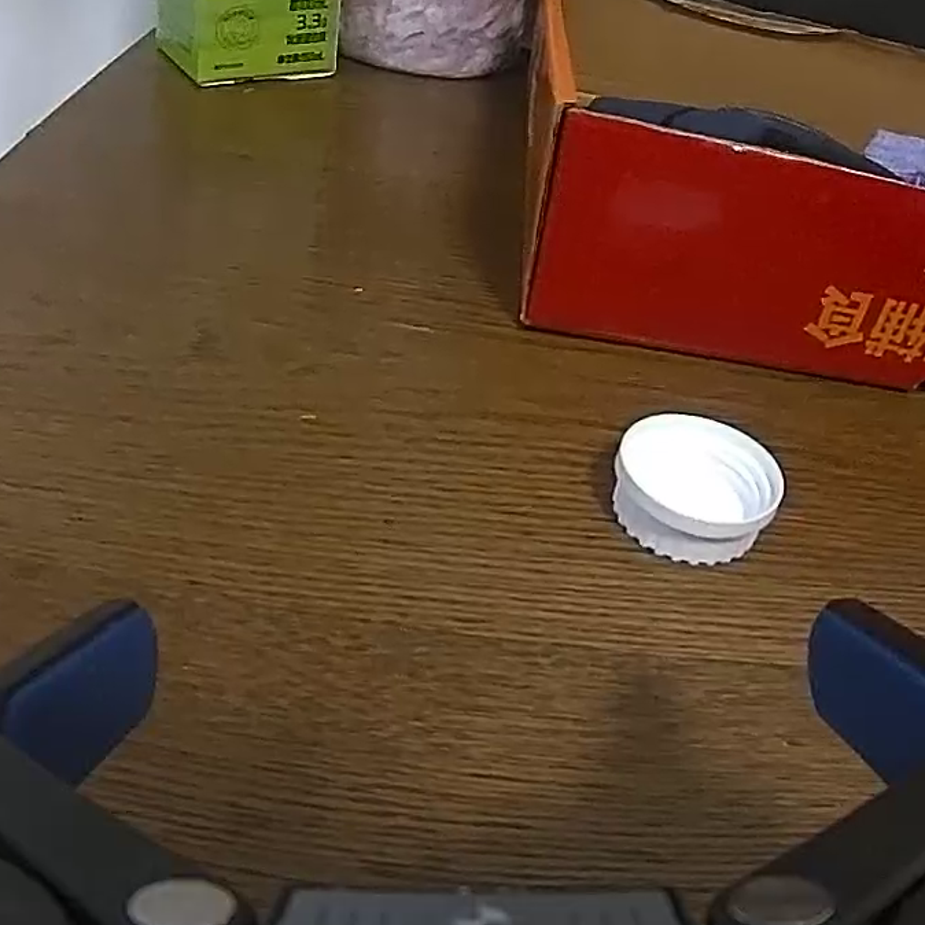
[request] Starting from the white bottle cap seen at (697, 492), which way in the image do you go to reach the box seen at (876, 279): up or down?
[reply] up
[request] Seen in the photo, is the white bottle cap seen at (697, 492) positioned left or right of the box seen at (876, 279)?
[reply] left
[request] From what you can see, is the white bottle cap seen at (697, 492) too wide to fit between fingers opened to 0.03 metres?
[reply] yes
